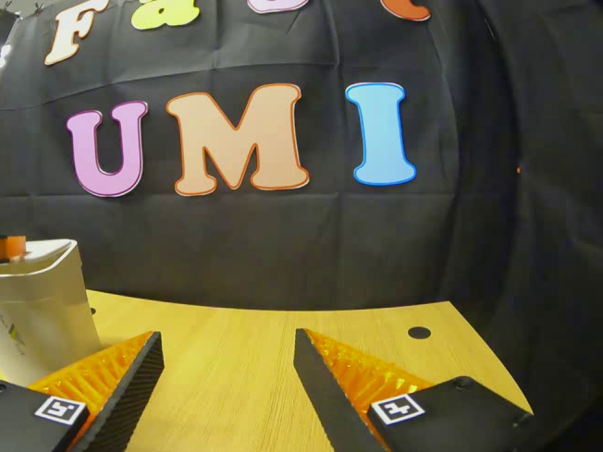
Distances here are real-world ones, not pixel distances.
> How far do you reckon the spot at <20, 204> is from the spot at <368, 23>?
131.3 cm
> The spot at <309, 422> nearer to the lens than the spot at <451, 244>?
yes
> Camera distance of the wooden table at <233, 384>?
42.8 cm
> What's the depth of the white desktop bin in this frame?
24.4 cm
